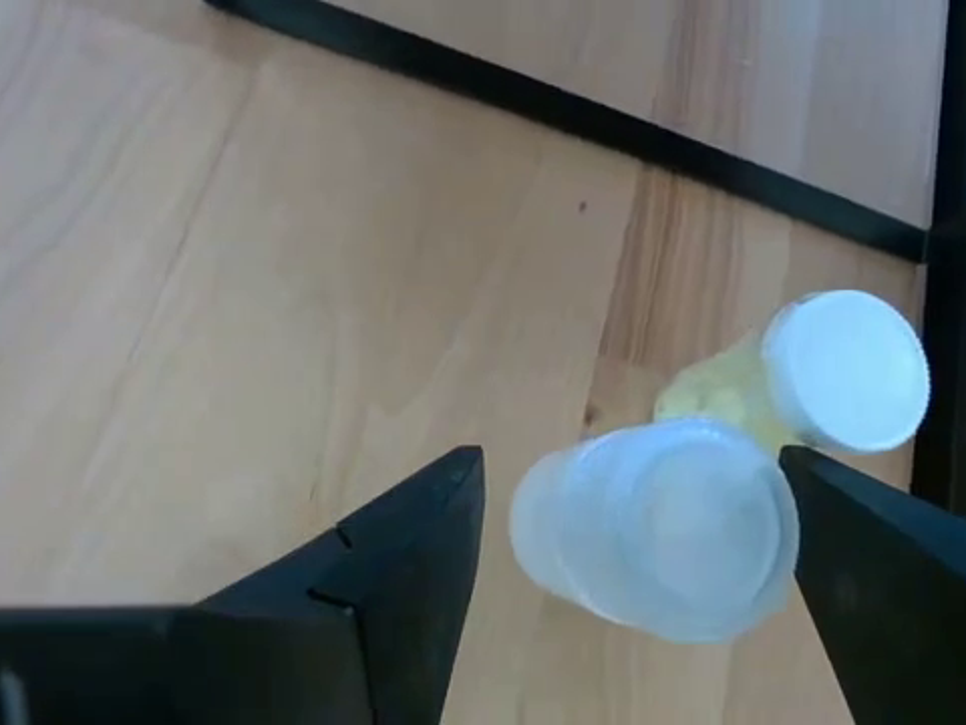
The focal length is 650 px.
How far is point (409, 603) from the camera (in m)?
0.07
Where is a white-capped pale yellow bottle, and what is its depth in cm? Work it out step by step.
Location: (818, 383)
Opposite edges: (791, 305), (791, 442)
Span in the image = 442 - 305 = 137 px
True span ≈ 2.2 cm
Depth = focal length · true span / span in the image = 650 · 2.2 / 137 = 10.4 cm
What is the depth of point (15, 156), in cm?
13.4
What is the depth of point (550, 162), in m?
0.17
